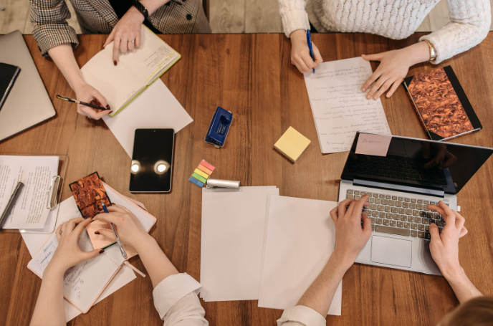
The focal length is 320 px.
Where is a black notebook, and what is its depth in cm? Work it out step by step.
Position in the image: (441, 104)
Endpoints: (418, 74), (465, 134)
Span in the image = √((465 - 418)² + (134 - 74)²) = 76 px
Physical span ≈ 20.7 cm
Depth = focal length · physical span / span in the image = 320 · 20.7 / 76 = 87.2 cm
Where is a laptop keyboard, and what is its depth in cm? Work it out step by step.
Position in the image: (400, 214)
Endpoints: (346, 197), (443, 226)
Span in the image = √((443 - 346)² + (226 - 197)²) = 101 px
Physical span ≈ 25.6 cm
Depth = focal length · physical span / span in the image = 320 · 25.6 / 101 = 81.1 cm
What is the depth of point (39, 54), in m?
0.965
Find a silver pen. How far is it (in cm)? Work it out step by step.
Position in the image: (115, 231)
Endpoints: (101, 199), (125, 259)
Span in the image = √((125 - 101)² + (259 - 199)²) = 65 px
Physical span ≈ 15.8 cm
Depth = focal length · physical span / span in the image = 320 · 15.8 / 65 = 77.8 cm
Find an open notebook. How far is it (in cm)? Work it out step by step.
Position in the image: (94, 268)
Endpoints: (63, 294), (139, 206)
Span in the image = √((139 - 63)² + (294 - 206)²) = 116 px
Physical span ≈ 28.7 cm
Depth = focal length · physical span / span in the image = 320 · 28.7 / 116 = 79.2 cm
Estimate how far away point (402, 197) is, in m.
0.811
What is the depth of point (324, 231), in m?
0.805
